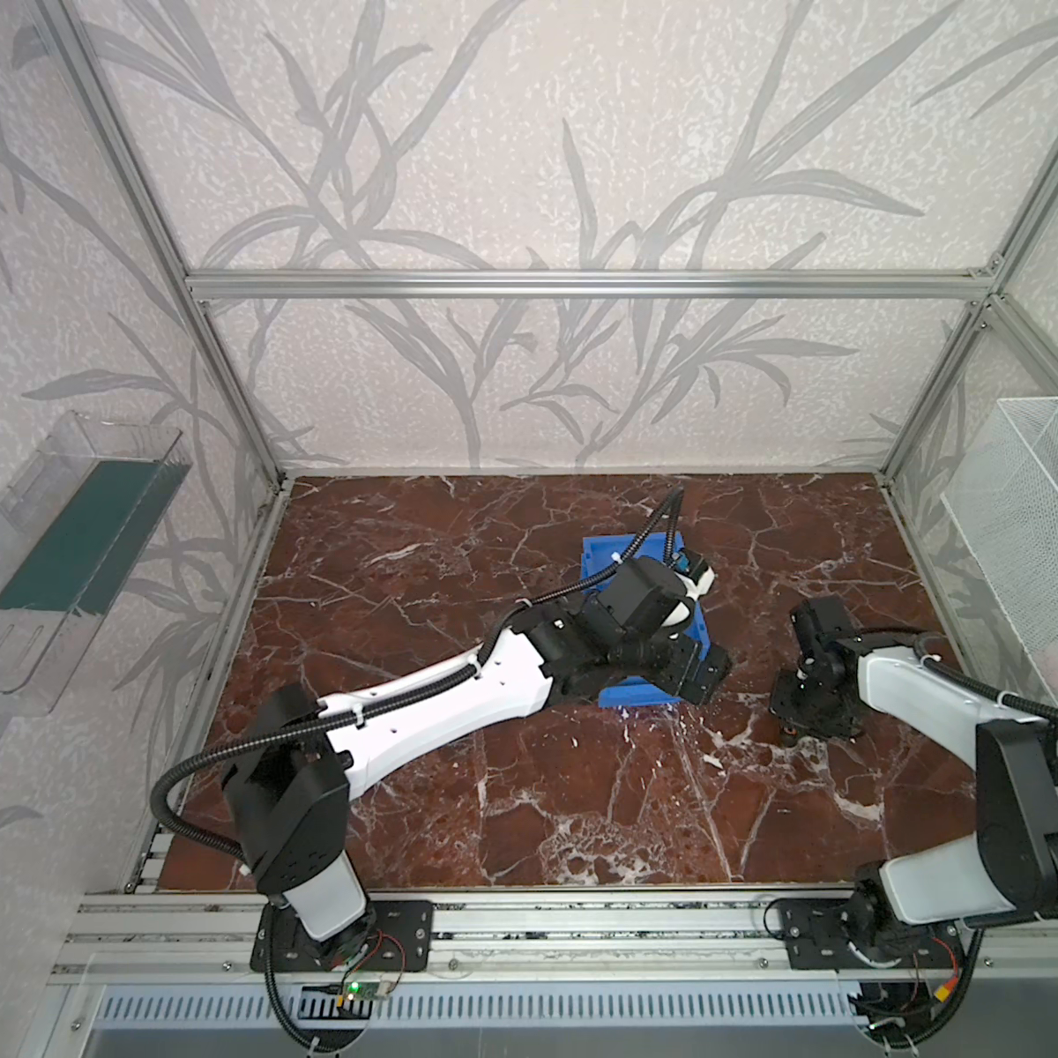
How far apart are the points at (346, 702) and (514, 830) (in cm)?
46.3
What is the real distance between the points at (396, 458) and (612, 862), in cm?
80.6
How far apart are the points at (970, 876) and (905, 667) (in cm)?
17.5
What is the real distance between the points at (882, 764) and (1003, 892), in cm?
43.8
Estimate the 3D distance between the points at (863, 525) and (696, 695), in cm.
65.4
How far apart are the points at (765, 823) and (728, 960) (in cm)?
16.7
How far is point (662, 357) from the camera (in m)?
1.09
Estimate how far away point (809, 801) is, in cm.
85.7
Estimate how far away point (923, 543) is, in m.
1.19
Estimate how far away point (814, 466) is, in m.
1.28
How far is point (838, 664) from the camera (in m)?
0.69
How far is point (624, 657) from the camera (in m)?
0.62
